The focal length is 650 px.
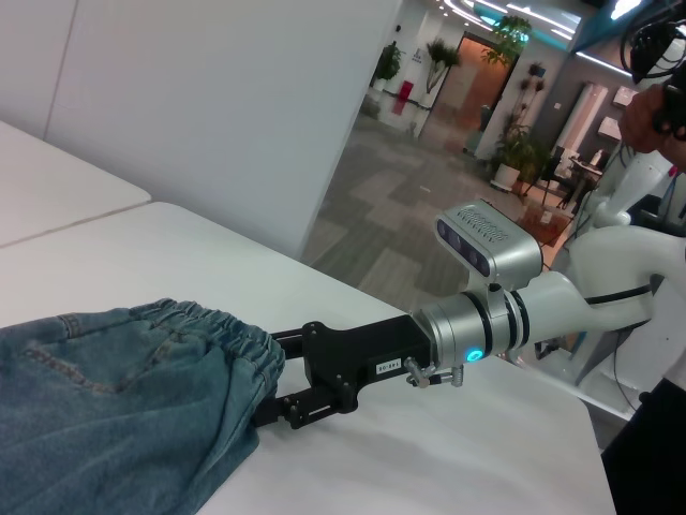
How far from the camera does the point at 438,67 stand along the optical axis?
4.860 m

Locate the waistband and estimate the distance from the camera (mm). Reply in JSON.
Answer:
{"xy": [215, 334], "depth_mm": 499}

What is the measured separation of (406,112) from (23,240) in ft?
14.868

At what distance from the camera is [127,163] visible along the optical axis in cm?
85.3

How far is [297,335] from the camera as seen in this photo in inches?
20.10

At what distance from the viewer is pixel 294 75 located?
0.775 metres

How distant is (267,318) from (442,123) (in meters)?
4.414

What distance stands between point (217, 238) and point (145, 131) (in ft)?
0.585

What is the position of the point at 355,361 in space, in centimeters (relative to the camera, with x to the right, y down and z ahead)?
(1.4, 7.1, 46.3)

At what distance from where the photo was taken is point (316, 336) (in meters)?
0.486

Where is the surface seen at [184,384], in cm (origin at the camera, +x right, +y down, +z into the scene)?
(-10.4, 8.5, 45.1)

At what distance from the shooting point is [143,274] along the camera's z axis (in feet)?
2.057

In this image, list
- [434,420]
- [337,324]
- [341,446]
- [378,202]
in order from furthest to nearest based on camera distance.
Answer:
[378,202], [337,324], [434,420], [341,446]

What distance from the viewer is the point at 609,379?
2.032m

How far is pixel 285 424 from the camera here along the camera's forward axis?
49.3 cm

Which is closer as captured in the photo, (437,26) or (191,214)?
(191,214)

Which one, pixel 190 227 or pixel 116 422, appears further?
pixel 190 227

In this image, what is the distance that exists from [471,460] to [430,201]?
142.48 inches
